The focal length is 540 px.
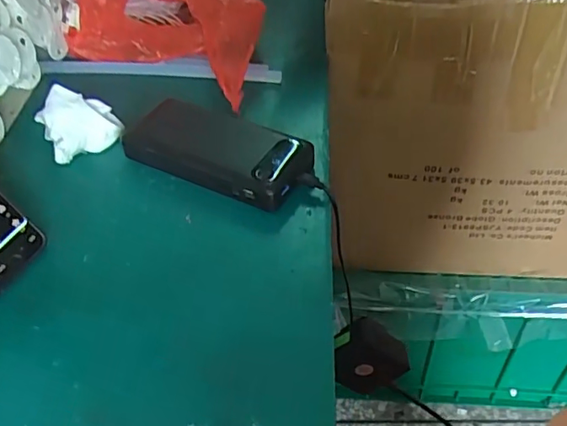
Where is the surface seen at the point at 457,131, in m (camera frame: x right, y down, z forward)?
(0.205, -0.096, 0.634)

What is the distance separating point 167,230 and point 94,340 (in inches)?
4.03

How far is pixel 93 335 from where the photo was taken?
1.184 ft

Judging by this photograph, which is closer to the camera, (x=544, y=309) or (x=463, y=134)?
(x=463, y=134)

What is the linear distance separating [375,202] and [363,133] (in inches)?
4.93

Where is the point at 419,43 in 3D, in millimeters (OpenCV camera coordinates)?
(143, -178, 571)

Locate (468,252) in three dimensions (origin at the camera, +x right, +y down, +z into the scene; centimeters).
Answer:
(27.8, 6.0, 79.8)

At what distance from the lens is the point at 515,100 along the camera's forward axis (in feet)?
1.984

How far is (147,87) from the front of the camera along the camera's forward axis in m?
0.601

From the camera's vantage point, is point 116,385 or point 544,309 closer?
point 116,385

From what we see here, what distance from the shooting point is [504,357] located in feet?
3.033

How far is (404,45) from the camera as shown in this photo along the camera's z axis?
57.9 centimetres

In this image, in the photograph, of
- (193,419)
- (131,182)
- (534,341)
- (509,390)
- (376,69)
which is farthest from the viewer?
(509,390)

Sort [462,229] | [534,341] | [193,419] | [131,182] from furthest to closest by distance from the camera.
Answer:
[534,341], [462,229], [131,182], [193,419]

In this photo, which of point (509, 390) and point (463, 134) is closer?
point (463, 134)

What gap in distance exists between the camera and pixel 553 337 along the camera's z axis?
0.867 meters

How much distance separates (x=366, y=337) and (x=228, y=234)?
228 millimetres

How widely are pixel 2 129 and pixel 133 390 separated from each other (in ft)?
1.033

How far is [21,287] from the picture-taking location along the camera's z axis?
389 mm

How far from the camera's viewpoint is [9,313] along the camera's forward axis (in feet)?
1.233

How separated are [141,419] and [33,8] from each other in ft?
1.397

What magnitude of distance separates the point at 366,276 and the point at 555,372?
42.0 cm

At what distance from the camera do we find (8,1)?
52.0 cm
